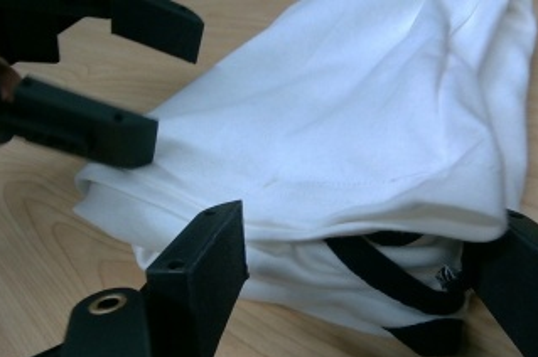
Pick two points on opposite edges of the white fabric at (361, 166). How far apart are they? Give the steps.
Actual size ~ 15.0 cm
Opposite edges: (88, 166), (525, 166)
Size in pixels = 525 - 88 = 437 px
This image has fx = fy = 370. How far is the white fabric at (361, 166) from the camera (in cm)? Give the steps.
Distance = focal length * actual size / size in pixels = 370 * 15.0 / 437 = 12.7 cm
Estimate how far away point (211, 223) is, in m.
0.08
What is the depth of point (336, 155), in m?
0.11
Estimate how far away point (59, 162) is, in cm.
25.3
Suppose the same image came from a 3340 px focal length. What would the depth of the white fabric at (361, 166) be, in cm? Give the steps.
Distance = focal length * actual size / size in pixels = 3340 * 15.0 / 437 = 114.6 cm
